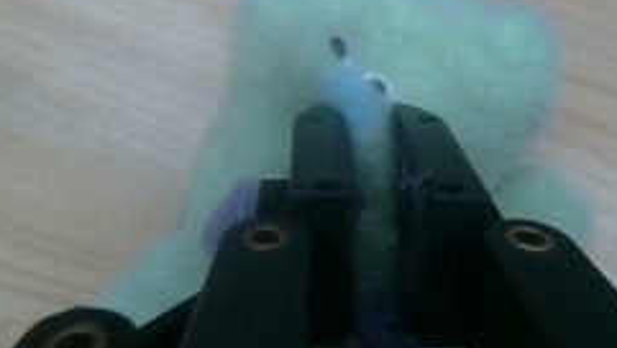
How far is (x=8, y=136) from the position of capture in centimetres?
14.8

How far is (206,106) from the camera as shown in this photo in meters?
0.15

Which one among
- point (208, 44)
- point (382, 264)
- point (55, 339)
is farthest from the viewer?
point (208, 44)

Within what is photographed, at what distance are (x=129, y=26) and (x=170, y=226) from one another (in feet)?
0.21

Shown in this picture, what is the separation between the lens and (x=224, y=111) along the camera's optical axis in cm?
15.5

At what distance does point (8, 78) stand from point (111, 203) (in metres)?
0.05

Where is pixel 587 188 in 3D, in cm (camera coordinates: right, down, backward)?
(7.5, 0.4, -15.1)

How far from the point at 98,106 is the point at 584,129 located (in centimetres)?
13.8

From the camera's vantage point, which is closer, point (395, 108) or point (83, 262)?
point (395, 108)

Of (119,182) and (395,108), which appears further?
(119,182)

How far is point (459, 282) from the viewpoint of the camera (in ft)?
0.23

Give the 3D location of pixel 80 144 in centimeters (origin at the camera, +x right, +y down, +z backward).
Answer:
(-6.1, -0.8, -14.8)

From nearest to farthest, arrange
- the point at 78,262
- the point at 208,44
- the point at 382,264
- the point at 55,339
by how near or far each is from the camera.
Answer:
the point at 55,339, the point at 382,264, the point at 78,262, the point at 208,44

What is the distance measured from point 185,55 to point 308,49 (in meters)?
0.08

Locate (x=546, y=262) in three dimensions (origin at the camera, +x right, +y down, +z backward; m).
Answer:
(0.026, 0.010, -0.062)

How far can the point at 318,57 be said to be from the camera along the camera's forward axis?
9.5cm

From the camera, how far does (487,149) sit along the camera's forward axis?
0.10 m

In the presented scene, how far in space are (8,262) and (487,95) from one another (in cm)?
11.5

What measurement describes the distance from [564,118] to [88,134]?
134 millimetres

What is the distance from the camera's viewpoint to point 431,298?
0.07 m

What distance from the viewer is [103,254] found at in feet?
0.45

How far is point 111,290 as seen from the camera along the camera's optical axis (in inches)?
4.93

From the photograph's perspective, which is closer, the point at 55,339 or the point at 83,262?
the point at 55,339
